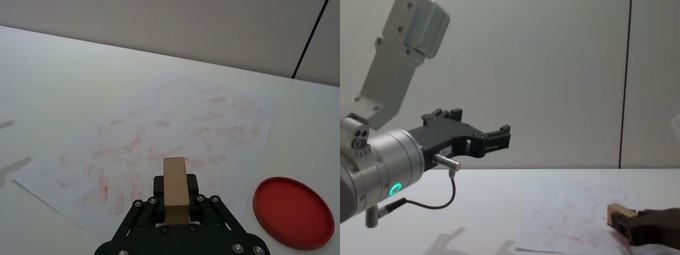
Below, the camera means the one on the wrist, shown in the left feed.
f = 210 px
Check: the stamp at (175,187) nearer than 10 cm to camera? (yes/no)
no
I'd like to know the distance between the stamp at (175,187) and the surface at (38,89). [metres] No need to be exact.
0.30 m
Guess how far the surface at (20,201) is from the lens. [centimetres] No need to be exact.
19 cm
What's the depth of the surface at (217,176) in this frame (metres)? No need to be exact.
0.22 m
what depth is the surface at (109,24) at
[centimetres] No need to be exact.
46 cm
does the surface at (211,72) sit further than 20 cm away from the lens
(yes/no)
yes
